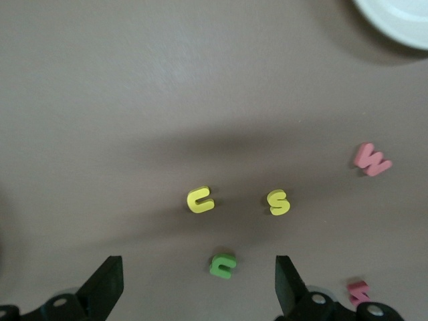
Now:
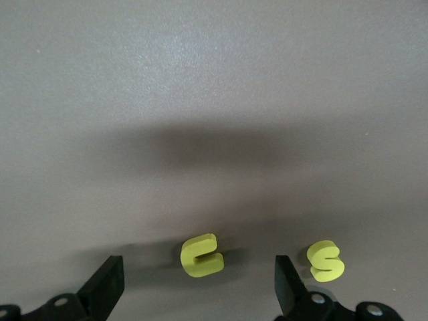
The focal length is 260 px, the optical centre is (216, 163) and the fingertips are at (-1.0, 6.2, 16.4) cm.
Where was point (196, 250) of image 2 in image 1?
[197, 195]
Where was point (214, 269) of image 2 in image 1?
[208, 207]
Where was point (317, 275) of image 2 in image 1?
[273, 211]
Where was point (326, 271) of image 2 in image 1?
[278, 208]
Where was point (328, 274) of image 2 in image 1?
[279, 210]
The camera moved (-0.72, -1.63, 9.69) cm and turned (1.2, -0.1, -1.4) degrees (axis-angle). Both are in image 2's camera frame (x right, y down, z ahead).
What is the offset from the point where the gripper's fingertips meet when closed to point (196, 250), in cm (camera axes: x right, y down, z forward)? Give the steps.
Match in image 1: (197, 195)
Lens distortion: small
With the camera's turn undone = (197, 195) rotated by (-1.2, 0.1, 1.4) degrees = (197, 200)
Shift in y = 200 − 250 = -50 px
Pixels from centre = 200 − 163 = 37 px
Depth = (focal length × move down − pixels from centre × move ahead) / shift = (260 × (-1.63) − 37 × 9.69) / (-50) = (-423.8 − 358.53) / (-50) = -782.33 / (-50) = 15.6 cm
Right of the camera = (x − centre x) × depth / focal length = (196 − 216) × 15.6 / 260 = -1.2 cm
Down from the camera = (y − centre y) × depth / focal length = (250 − 163) × 15.6 / 260 = 5.2 cm
Offset = (right, down, depth) − fingertips = (-1.2, 5.2, 15.6) − (-1.0, 6.2, 16.4) = (-0.2, -1.0, -0.8) cm
Would the fingertips close on that exact spot? yes
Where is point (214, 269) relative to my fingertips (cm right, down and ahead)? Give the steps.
Match in image 1: (208, 207)
Lens distortion: small
With the camera's turn undone = (208, 207) rotated by (-1.2, 0.1, 1.4) degrees = (207, 212)
Shift in y = 212 − 269 = -57 px
Pixels from centre = 212 − 163 = 49 px
Depth = (focal length × move down − pixels from centre × move ahead) / shift = (260 × (-1.63) − 49 × 9.69) / (-57) = (-423.8 − 474.81) / (-57) = -898.61 / (-57) = 15.8 cm
Right of the camera = (x − centre x) × depth / focal length = (214 − 216) × 15.8 / 260 = -0.1 cm
Down from the camera = (y − centre y) × depth / focal length = (269 − 163) × 15.8 / 260 = 6.4 cm
Offset = (right, down, depth) − fingertips = (-0.1, 6.4, 15.8) − (-1.0, 6.2, 16.4) = (0.9, 0.2, -0.6) cm
Would the fingertips close on that exact spot? yes
